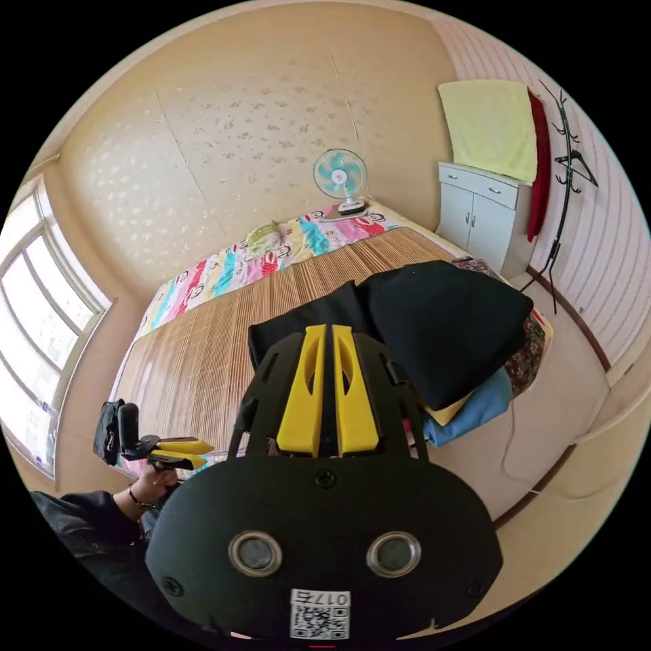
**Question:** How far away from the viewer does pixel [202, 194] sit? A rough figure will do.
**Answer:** The camera is separated from pixel [202, 194] by 106 cm.

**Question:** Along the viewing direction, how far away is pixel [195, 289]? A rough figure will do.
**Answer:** The depth at pixel [195, 289] is 114 cm.

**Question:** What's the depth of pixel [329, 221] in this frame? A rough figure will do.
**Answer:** By my estimate, pixel [329, 221] is 122 cm from the camera.

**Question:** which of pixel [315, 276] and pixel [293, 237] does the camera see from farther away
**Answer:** Comparing pixel [293, 237] and pixel [315, 276], the more distant object is pixel [293, 237].

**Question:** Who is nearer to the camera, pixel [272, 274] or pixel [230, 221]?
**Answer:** Between pixel [272, 274] and pixel [230, 221], the one more in the foreground is pixel [272, 274].

